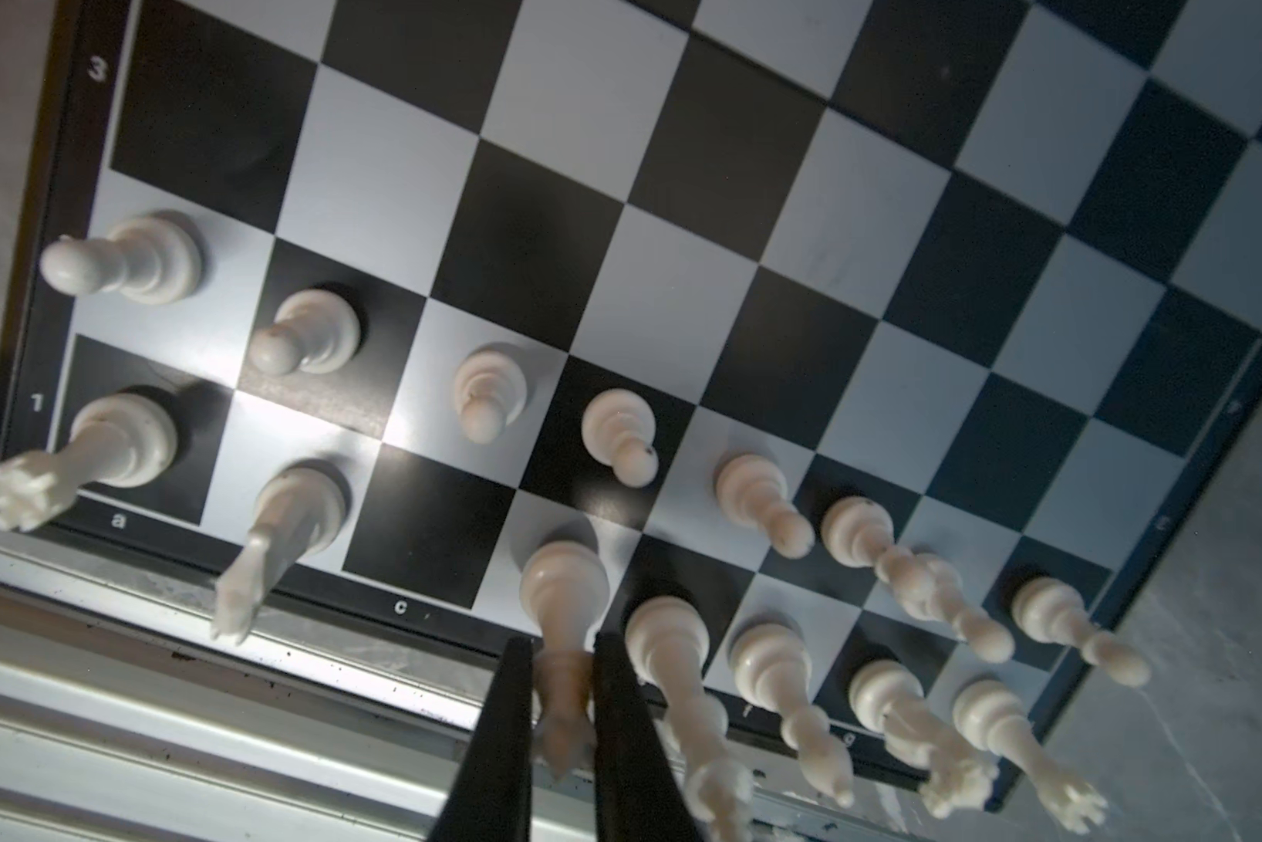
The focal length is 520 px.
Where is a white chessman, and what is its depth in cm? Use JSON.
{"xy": [565, 582], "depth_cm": 11.0}
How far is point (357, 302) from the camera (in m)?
0.108
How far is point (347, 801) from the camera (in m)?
0.161
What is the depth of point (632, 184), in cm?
10.7
